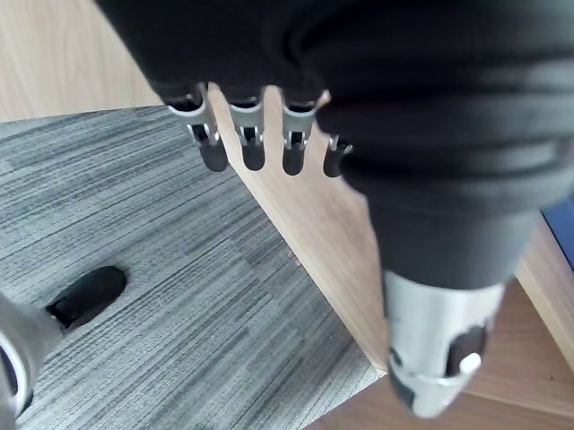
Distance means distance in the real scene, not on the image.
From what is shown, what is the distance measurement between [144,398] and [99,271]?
0.790 feet

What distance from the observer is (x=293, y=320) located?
25.72 inches

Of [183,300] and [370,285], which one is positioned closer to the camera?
[183,300]

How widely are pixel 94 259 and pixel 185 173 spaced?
0.805 feet

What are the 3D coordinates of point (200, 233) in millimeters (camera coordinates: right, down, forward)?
(-207, 26, 599)

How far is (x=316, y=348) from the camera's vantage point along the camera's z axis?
66.3 cm

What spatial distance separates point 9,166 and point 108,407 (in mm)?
452

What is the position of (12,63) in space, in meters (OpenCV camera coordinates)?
(-0.366, -0.206, 0.343)

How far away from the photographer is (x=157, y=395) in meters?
0.49

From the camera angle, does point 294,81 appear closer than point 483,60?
No

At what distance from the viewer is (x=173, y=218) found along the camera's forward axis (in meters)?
0.58

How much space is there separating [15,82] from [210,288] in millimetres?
451

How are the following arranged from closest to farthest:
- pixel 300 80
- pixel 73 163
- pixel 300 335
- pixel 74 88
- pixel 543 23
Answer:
1. pixel 543 23
2. pixel 300 80
3. pixel 74 88
4. pixel 73 163
5. pixel 300 335

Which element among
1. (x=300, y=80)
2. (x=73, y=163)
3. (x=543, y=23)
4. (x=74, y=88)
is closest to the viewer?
(x=543, y=23)

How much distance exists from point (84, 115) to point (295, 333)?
0.65 meters

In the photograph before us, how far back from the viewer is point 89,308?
454 millimetres

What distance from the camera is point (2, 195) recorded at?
45.5cm

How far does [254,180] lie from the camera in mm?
656

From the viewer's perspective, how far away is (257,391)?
0.57m

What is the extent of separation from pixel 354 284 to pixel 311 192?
257 millimetres

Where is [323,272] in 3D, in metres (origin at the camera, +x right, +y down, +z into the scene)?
(0.075, 0.130, 0.686)

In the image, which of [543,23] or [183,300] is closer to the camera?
[543,23]

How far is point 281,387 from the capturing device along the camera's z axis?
1.967 feet
